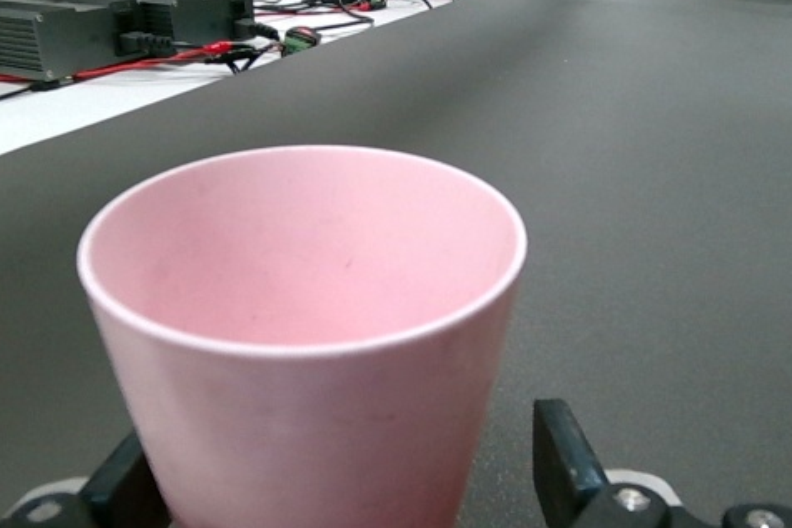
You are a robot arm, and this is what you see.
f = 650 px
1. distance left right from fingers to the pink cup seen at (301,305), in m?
0.014 metres to the left
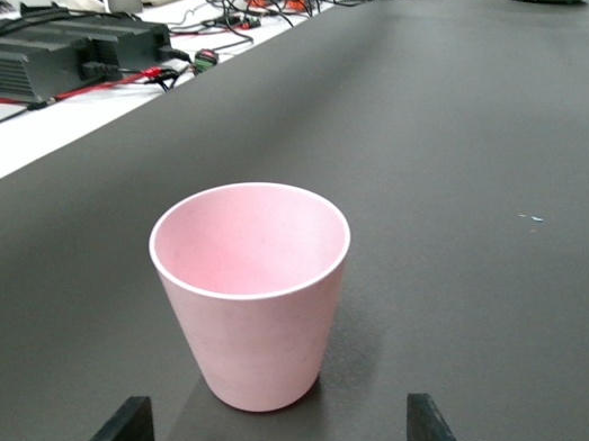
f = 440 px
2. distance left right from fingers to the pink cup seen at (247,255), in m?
0.020 metres to the left
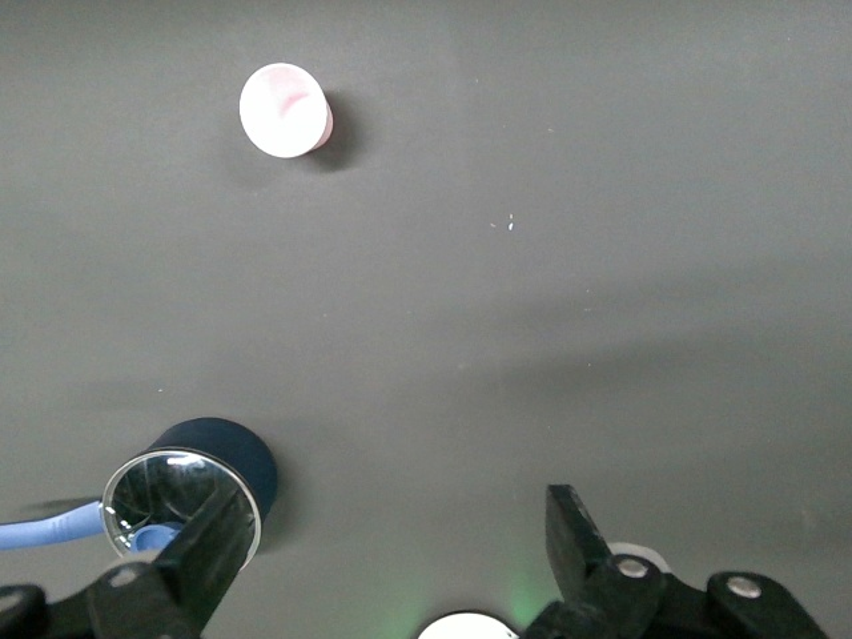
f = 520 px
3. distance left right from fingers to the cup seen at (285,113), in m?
0.122 metres to the left
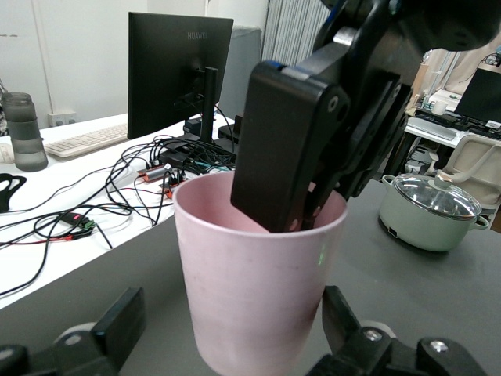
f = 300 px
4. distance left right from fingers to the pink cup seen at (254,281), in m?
0.011 metres to the right
